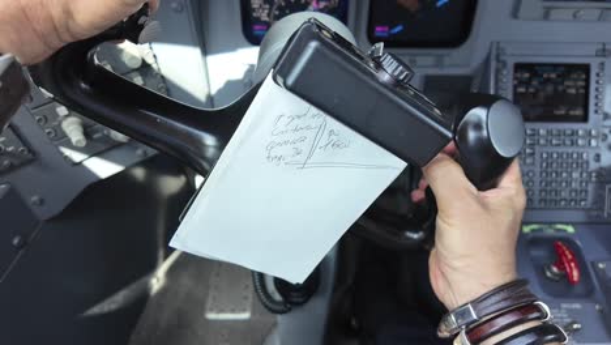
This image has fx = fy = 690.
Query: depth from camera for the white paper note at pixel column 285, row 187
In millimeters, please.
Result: About 506 mm.
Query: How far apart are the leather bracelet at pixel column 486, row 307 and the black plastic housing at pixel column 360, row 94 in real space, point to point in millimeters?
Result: Roughly 237 mm.
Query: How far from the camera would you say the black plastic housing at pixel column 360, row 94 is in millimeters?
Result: Around 456 mm.
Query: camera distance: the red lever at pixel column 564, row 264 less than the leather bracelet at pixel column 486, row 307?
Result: No.
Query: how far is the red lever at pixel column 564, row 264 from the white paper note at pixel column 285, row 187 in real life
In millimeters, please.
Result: Close to 517 mm.
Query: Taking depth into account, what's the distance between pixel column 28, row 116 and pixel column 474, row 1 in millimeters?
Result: That's roughly 545 mm.
